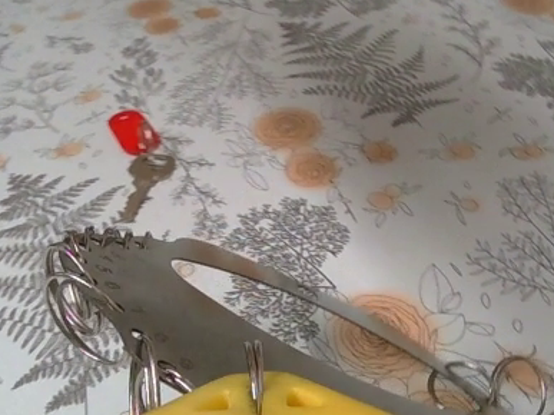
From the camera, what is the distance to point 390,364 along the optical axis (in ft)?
0.721

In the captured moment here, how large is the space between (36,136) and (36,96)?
0.050 metres

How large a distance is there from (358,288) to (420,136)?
0.115 m

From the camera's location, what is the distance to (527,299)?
0.237 meters

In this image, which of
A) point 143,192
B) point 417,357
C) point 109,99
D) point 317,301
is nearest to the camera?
point 417,357

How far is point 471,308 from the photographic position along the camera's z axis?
236 mm

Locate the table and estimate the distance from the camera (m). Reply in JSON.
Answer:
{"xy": [431, 62], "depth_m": 0.377}

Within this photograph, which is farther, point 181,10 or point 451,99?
point 181,10

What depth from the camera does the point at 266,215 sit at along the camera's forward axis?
281 mm

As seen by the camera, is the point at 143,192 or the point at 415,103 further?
the point at 415,103

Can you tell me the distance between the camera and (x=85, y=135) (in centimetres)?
33.9

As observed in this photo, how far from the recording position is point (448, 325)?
231mm

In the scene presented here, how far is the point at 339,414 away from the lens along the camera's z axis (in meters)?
0.076

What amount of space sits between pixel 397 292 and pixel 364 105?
142 mm

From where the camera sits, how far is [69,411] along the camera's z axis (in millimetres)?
211

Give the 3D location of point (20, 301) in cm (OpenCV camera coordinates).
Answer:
(-11.7, 4.3, 25.0)

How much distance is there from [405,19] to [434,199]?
0.199 meters

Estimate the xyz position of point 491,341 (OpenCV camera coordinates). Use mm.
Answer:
(84, 52, 224)
